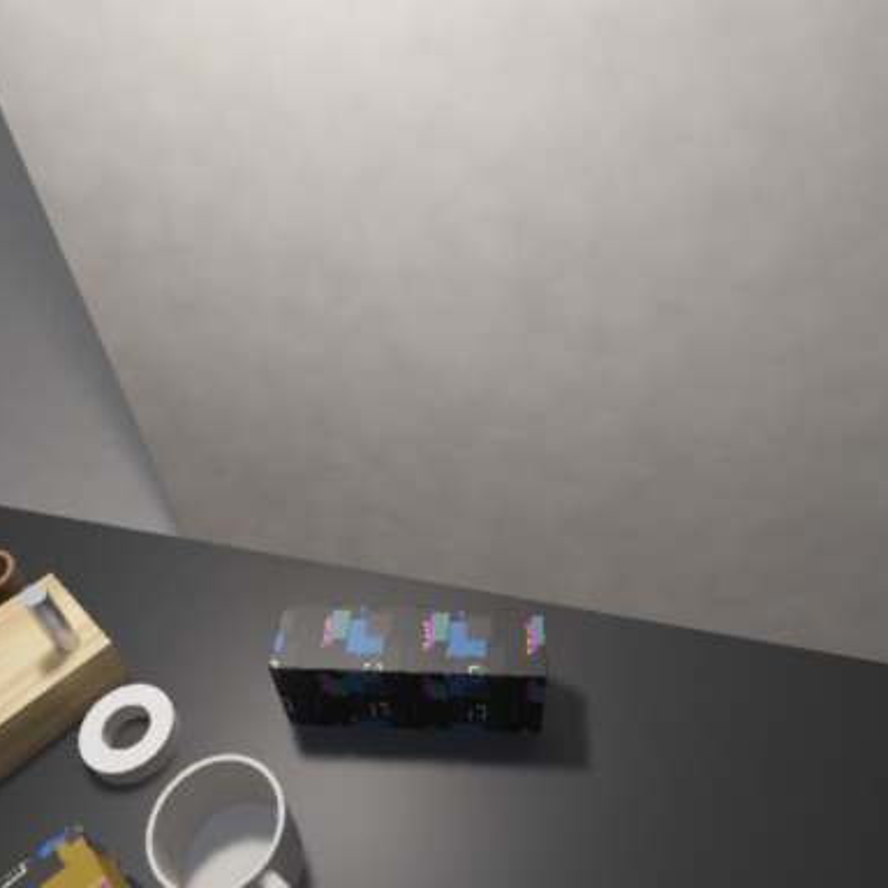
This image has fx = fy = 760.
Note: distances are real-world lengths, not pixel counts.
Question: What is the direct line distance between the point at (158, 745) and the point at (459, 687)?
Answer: 0.20 m

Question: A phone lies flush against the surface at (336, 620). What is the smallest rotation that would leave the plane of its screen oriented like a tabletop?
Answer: 0°

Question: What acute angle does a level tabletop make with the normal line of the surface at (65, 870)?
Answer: 90°

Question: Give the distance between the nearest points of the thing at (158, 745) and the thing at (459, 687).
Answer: 0.07 m

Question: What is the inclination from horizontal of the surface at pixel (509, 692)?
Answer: 90°

